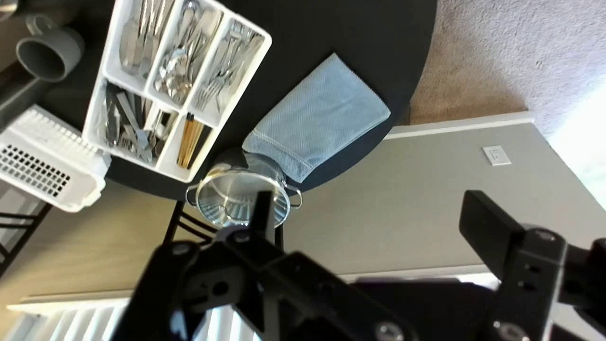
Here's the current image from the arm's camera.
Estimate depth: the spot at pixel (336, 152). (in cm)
about 94.1 centimetres
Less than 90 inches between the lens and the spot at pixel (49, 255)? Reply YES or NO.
YES
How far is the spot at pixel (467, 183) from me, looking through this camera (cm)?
about 146.3 centimetres
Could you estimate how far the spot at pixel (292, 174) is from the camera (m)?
about 0.964 metres
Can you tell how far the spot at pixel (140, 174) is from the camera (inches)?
about 39.5 inches
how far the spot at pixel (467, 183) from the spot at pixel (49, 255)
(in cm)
about 174.2 centimetres
